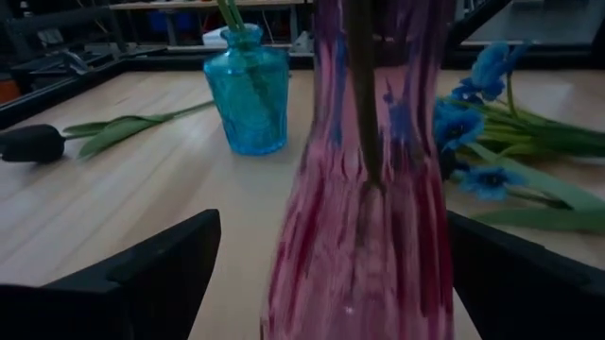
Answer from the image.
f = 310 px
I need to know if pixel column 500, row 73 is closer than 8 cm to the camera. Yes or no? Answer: no
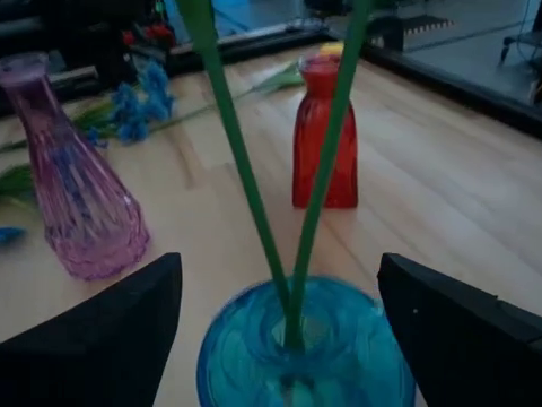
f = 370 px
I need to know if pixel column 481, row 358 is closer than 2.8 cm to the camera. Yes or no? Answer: no
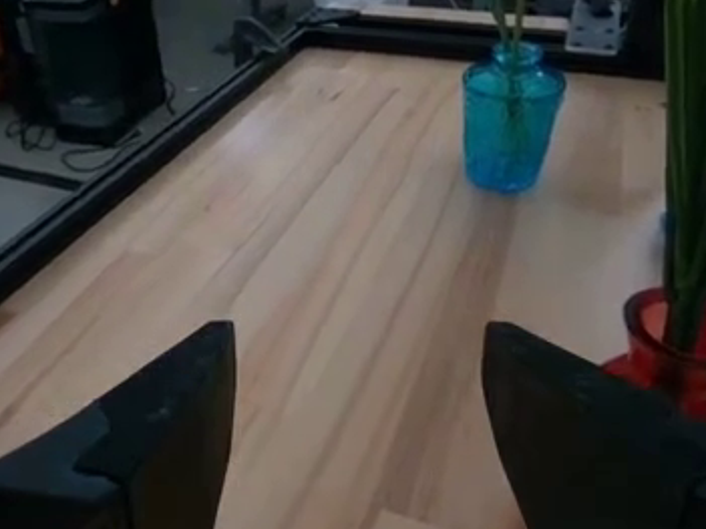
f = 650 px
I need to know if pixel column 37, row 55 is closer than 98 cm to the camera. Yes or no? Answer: no
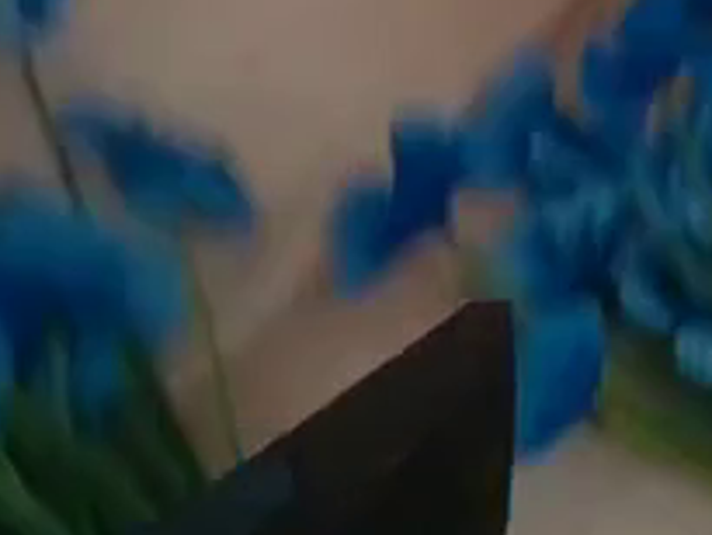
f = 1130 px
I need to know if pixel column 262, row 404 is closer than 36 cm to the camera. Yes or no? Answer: yes
